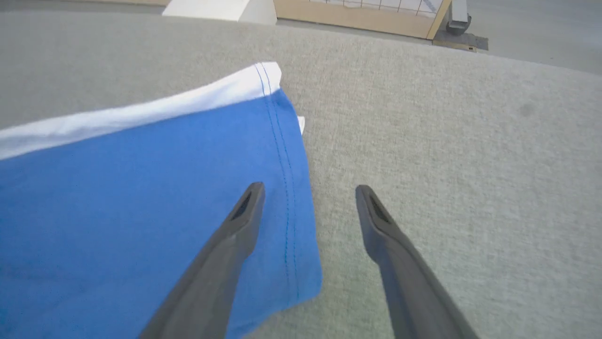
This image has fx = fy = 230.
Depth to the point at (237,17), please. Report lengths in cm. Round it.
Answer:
Close to 54 centimeters.
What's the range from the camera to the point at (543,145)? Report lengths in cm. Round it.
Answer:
15 centimeters or so.
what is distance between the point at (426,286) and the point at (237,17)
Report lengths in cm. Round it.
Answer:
Around 64 centimeters.
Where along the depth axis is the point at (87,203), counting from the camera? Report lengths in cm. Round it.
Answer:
About 14 centimeters from the camera.
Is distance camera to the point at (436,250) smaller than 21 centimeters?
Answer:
yes
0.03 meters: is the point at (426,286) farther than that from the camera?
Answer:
yes
